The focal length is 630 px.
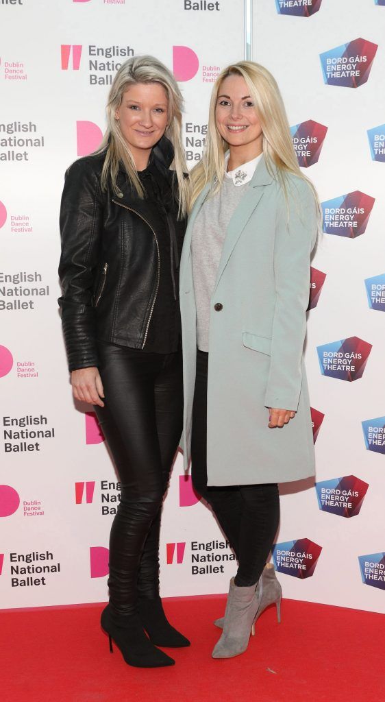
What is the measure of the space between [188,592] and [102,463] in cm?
68

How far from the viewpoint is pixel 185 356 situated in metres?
2.16

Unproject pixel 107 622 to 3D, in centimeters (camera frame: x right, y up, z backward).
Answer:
(-30, -94, -221)

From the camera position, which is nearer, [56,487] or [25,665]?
[25,665]

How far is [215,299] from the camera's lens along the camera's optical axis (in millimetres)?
2057

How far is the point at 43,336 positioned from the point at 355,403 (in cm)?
131

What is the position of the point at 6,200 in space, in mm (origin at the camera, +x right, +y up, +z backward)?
(-737, 596, -2512)

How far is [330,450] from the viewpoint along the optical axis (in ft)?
8.70

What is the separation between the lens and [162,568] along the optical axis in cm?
274

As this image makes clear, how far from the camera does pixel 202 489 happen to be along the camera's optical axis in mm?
2303

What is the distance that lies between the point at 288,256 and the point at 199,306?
0.35 meters

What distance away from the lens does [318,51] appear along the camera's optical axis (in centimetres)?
249

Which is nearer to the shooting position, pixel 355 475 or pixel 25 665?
pixel 25 665

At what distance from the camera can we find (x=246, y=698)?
2.00 metres

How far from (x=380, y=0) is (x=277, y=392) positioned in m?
1.62

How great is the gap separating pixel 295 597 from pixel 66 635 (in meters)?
0.98

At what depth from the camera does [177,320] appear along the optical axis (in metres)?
2.18

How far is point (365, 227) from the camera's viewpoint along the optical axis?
8.30 ft

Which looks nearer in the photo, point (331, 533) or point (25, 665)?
point (25, 665)

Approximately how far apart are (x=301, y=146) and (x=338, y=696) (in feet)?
6.49

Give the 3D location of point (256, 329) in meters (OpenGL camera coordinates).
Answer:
(0.21, 0.07, -2.04)
